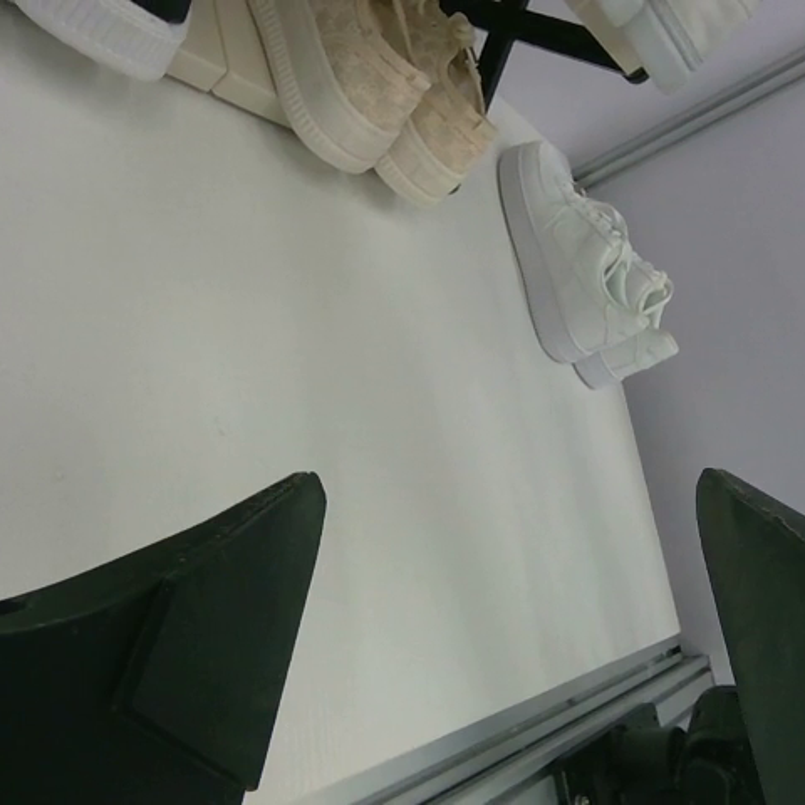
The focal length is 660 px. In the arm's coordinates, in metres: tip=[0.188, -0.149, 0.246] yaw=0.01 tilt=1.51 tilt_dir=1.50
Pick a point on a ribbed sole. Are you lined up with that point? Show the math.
Ribbed sole: at (332, 129)
Where the gripper would land, going straight down: (43, 637)
Offset right in the image ≈ 0.029 m
Offset up in the image ≈ 0.327 m
Image right, in the arm's axes = (cos(yaw), sin(yaw)) = (cos(0.01), sin(0.01)) = (1.000, 0.010)
Image up, in the arm's axes = (-sin(yaw), cos(yaw)) = (-0.010, 1.000)
Move = offset right * image right + offset up * image up = 0.029 * (1.000, 0.010) + 0.327 * (-0.010, 1.000) = (0.026, 0.327) m
New position = tip + move = (0.188, -0.149) + (0.026, 0.327) = (0.214, 0.178) m
Distance to move = sqrt(0.026^2 + 0.327^2) = 0.328 m
Lined up (within 0.02 m)? 0.328 >= 0.02, so no
